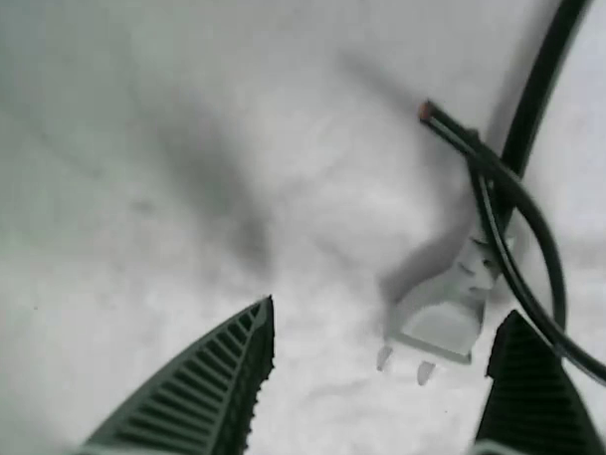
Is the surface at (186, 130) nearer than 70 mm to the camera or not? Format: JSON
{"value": false}

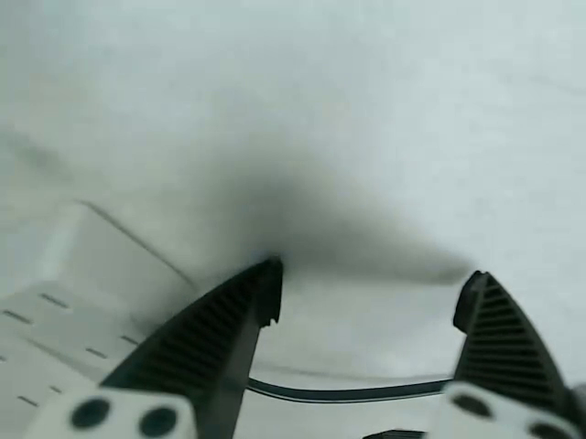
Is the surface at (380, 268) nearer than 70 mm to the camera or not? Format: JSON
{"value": false}

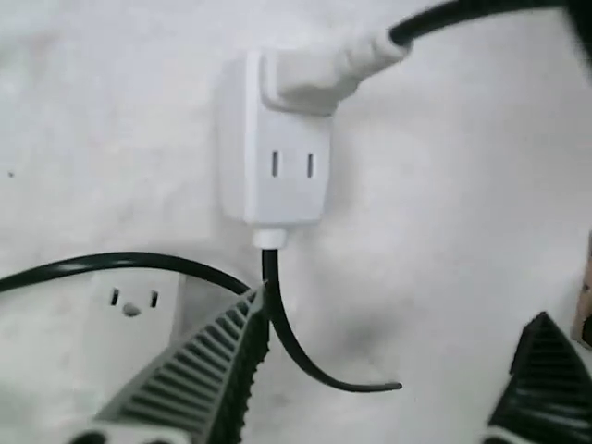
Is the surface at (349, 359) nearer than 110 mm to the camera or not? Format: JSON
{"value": false}

